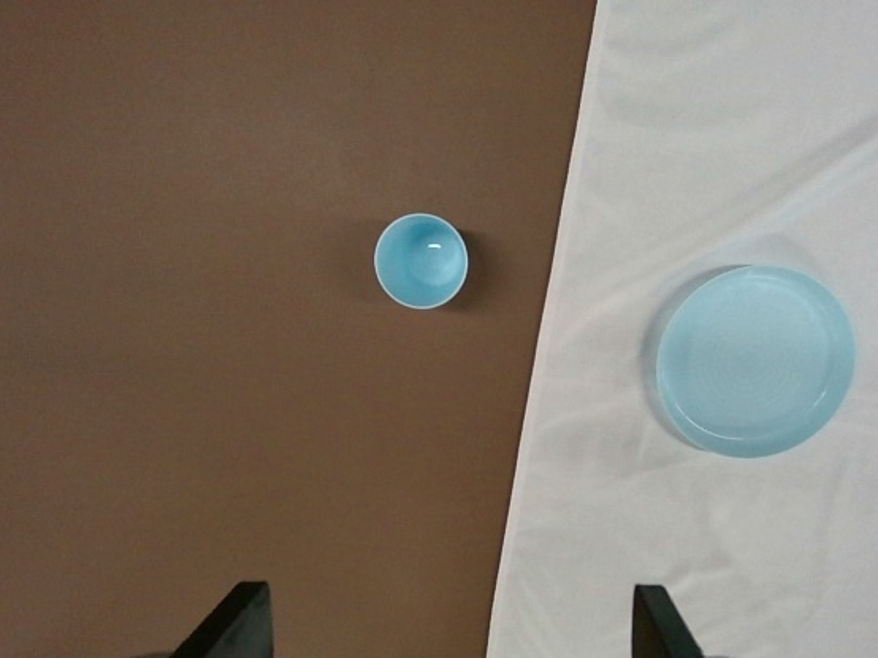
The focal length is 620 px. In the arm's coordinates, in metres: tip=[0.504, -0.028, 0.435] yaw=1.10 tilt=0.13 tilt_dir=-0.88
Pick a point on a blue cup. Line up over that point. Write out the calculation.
Blue cup: pixel (419, 260)
Spot straight below the gripper: (502, 356)
Offset right in the picture: about -0.075 m
Offset up in the picture: about 0.093 m
Picture right, in the arm's axes = (cos(yaw), sin(yaw)) = (cos(1.10), sin(1.10)) = (0.454, 0.891)
Picture up, in the arm's axes = (-sin(yaw), cos(yaw)) = (-0.891, 0.454)
Move = offset right * picture right + offset up * picture up = -0.075 * (0.454, 0.891) + 0.093 * (-0.891, 0.454) = (-0.117, -0.025) m
Goal = tip + move = (0.504, -0.028) + (-0.117, -0.025) = (0.387, -0.053) m
Distance to move = sqrt((-0.117)^2 + (-0.025)^2) = 0.120 m
Lined up before the move (within 0.02 m)? 0.120 >= 0.02, so no
